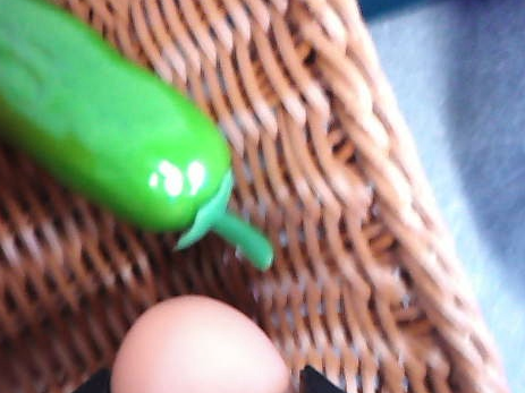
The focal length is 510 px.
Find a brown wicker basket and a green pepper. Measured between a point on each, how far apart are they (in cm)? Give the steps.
Brown wicker basket: at (364, 298), depth ≈ 12.2 cm
Green pepper: at (107, 127), depth ≈ 10.3 cm
Gap in the image plane ≈ 6.7 cm
Depth gap = 12.2 - 10.3 = 1.9 cm
Distance = √(gap in the image plane² + depth gap²) = √(6.7² + 1.9²) = 7.0 cm
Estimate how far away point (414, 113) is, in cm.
18.8
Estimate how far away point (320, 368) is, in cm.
13.8
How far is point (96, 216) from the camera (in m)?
0.14
